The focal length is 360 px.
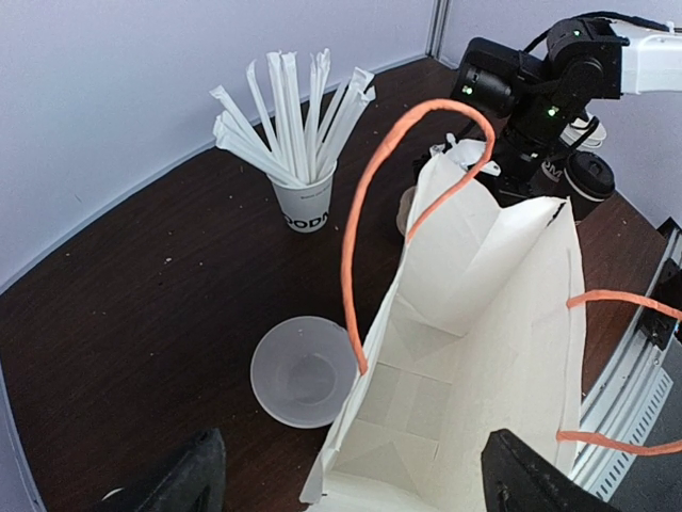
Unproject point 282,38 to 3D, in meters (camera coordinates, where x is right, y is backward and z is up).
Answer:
(-0.122, -0.555, 0.413)

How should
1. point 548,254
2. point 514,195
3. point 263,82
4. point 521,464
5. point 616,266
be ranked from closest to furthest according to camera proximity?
point 521,464
point 548,254
point 514,195
point 616,266
point 263,82

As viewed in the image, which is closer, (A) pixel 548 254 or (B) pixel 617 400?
(A) pixel 548 254

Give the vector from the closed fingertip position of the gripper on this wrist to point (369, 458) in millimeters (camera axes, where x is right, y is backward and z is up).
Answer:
(20, -268, -161)

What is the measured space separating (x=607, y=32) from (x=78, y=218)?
79.0 cm

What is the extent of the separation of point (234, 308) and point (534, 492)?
0.430 m

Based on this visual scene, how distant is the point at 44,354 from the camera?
0.394m

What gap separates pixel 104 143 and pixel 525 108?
1.967 ft

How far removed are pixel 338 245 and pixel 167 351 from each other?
0.271m

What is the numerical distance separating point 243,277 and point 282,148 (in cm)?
17.8

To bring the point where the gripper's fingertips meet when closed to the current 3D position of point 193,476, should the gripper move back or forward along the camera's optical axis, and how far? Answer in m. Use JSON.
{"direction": "back", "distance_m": 0.020}

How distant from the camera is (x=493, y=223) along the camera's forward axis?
23.1 centimetres

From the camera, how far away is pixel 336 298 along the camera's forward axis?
0.458 meters

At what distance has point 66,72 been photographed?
34.5cm

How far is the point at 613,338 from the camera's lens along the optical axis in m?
0.430

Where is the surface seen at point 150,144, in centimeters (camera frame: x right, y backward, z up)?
(-34.7, -53.4, 21.2)

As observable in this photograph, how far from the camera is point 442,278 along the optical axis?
1.023 feet

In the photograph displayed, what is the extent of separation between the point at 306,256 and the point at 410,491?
326 millimetres

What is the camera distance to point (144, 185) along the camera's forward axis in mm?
561

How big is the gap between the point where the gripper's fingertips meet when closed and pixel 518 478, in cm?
4.6

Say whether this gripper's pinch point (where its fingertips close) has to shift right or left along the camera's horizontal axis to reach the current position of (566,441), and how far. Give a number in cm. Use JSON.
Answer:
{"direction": "right", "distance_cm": 10.2}

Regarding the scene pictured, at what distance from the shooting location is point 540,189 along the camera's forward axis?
566mm

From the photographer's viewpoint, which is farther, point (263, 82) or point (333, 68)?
point (333, 68)

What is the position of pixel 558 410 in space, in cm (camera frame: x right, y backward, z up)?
(10.9, -15.6, -7.5)

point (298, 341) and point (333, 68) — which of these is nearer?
point (298, 341)

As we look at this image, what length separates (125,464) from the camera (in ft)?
1.103

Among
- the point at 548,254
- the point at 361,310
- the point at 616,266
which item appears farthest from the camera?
the point at 616,266
